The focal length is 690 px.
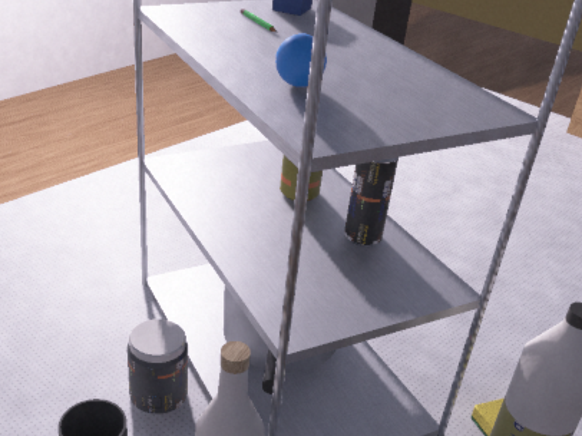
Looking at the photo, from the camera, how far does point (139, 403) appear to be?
38.64 inches

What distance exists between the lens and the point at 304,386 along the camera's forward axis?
1.052 m

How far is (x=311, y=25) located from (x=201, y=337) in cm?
51.3

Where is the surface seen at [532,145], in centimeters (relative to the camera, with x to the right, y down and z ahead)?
(25.9, -7.7, 77.0)

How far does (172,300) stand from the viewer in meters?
1.196

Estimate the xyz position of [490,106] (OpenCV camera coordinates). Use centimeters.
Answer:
(21.8, -12.1, 78.1)

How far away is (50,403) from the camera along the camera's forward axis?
38.87 inches

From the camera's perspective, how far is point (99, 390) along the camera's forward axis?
1.019 m

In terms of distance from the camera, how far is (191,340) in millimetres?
1113

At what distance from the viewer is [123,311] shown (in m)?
1.179

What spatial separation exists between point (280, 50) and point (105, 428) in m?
0.536

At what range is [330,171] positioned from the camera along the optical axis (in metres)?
1.141

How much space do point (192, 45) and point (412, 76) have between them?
271 millimetres

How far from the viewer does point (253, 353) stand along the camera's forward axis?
1.066 metres

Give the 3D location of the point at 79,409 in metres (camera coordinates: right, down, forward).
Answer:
(-0.273, 0.247, 0.871)
